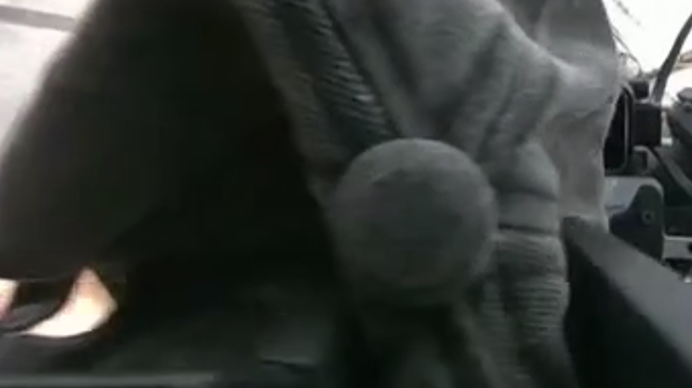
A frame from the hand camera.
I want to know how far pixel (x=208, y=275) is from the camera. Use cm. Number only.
9.4

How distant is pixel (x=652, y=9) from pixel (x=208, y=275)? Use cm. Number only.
430.5

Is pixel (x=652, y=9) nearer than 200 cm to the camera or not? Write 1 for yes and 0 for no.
0

